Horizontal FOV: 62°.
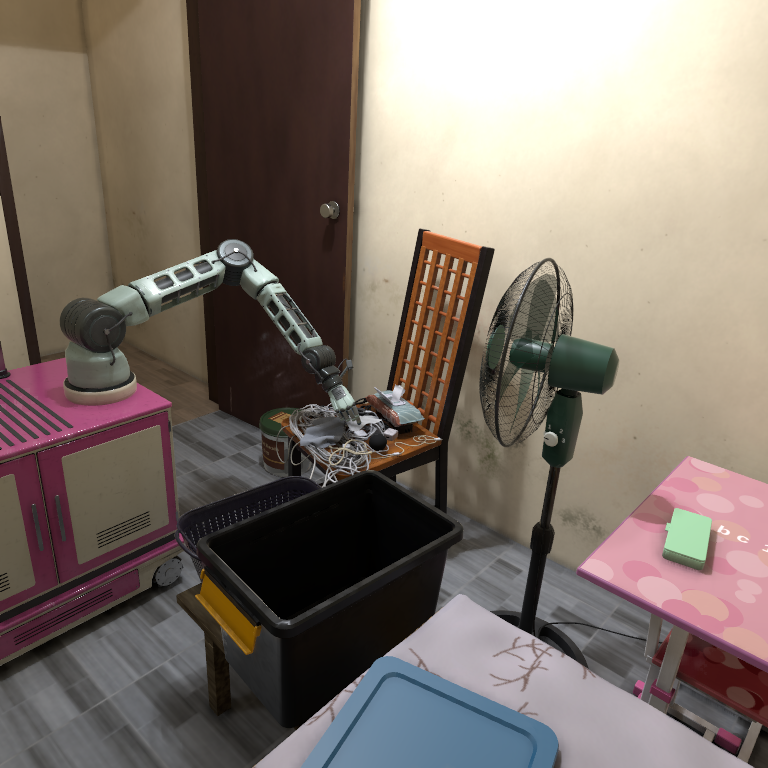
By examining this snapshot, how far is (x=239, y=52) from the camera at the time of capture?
2.408 meters

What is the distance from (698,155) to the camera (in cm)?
159.5

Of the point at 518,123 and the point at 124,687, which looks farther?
the point at 518,123

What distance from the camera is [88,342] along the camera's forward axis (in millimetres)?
1688

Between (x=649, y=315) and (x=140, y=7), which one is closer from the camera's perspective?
(x=649, y=315)

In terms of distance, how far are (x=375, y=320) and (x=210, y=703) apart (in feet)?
4.685

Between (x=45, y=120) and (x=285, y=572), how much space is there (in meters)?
3.029

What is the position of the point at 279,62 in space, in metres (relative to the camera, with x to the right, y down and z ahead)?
(-0.375, -1.155, 2.300)

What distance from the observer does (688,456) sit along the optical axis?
1.664m

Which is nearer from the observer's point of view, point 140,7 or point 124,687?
point 124,687

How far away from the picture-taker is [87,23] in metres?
3.307

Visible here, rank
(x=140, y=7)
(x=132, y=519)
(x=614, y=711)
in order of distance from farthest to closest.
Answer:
1. (x=140, y=7)
2. (x=132, y=519)
3. (x=614, y=711)

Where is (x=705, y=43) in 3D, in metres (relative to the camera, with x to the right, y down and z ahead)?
(0.765, -0.810, 1.524)

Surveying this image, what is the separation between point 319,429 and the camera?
198.1 cm

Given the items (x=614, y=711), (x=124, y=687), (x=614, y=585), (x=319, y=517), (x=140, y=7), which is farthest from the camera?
(x=140, y=7)

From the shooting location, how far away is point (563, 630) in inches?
75.52

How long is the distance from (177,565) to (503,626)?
1.187 metres

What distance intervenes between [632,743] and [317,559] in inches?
29.73

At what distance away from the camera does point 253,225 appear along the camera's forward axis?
2.625m

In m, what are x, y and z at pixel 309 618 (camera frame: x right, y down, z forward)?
(-0.127, 0.400, 1.093)

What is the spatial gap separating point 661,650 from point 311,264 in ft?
5.742

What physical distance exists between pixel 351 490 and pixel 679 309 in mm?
1003

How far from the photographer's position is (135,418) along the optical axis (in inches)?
67.89
